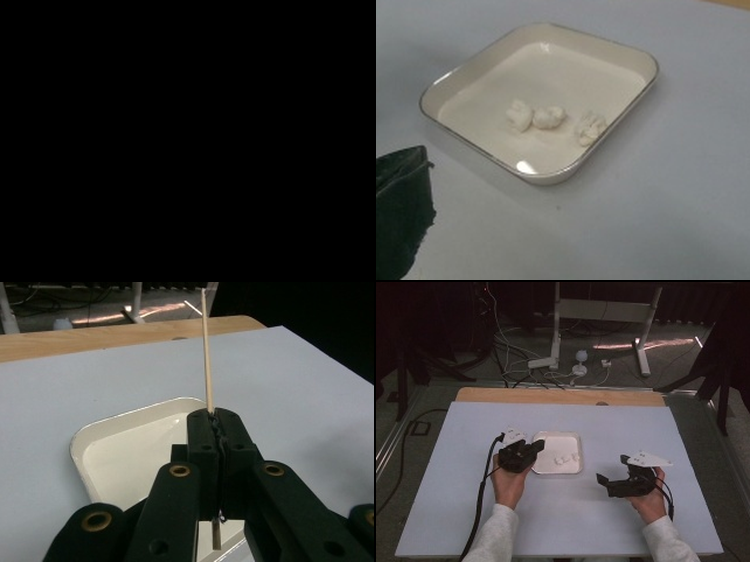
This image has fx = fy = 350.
distance from camera to the tray near (467, 79)	30 cm
distance between the tray near (467, 79) and the spot at (487, 70)	2 cm
camera depth of the spot at (532, 116)	26 cm
more remote of the spot at (487, 70) and the spot at (438, 146)	The spot at (487, 70)
distance camera to the spot at (452, 19)	40 cm
camera range to the spot at (699, 3)	36 cm
